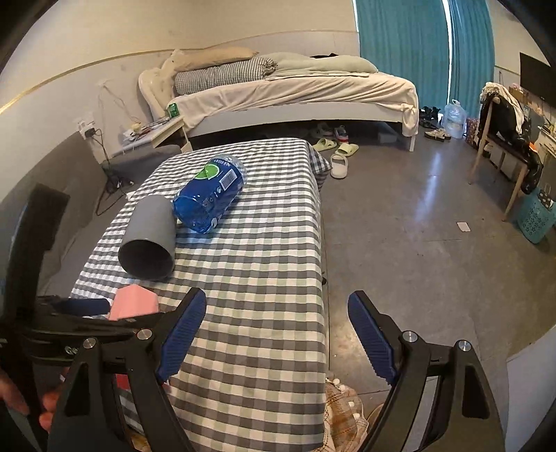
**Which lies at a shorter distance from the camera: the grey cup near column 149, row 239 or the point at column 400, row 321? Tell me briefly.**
Should be the grey cup near column 149, row 239.

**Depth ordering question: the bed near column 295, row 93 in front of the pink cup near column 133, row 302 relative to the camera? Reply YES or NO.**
NO

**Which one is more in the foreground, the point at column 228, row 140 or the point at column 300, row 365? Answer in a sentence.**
The point at column 300, row 365 is closest.

